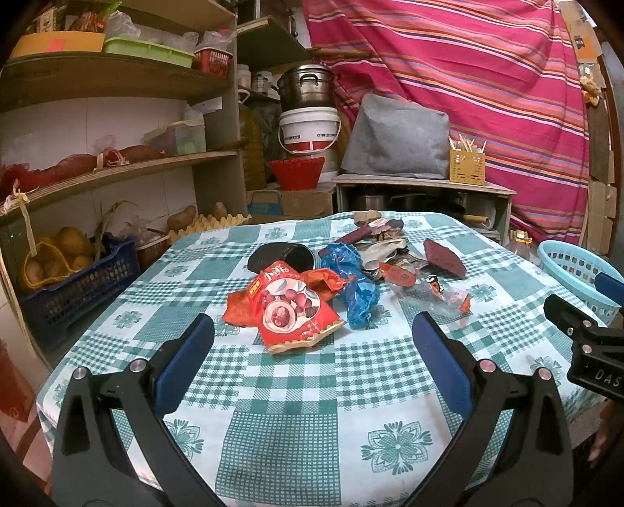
**Which of the surface at [310, 105] and the surface at [323, 380] is at the front, depth-wise?**
The surface at [323, 380]

**Of the two, the surface at [288, 157] and the surface at [367, 370], which is closest to the camera?**
The surface at [367, 370]

**I need the actual distance from the surface at [450, 112] to the surface at [367, 370], not the on-screen one. In centimetres, please.**
~127.6 centimeters

